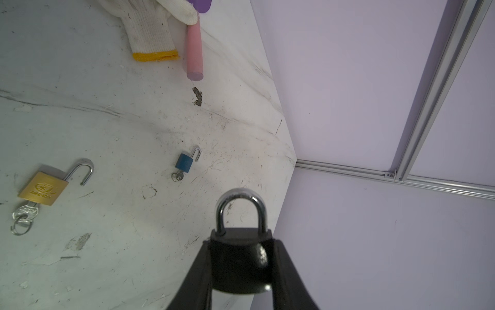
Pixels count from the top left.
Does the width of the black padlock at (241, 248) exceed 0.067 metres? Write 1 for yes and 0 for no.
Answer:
0
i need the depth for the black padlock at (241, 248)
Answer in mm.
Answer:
The black padlock at (241, 248) sits about 84 millimetres away.
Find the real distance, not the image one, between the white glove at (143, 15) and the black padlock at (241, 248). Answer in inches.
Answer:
Roughly 11.0 inches in a straight line.
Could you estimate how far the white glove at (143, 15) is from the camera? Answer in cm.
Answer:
Looks like 22.2 centimetres.
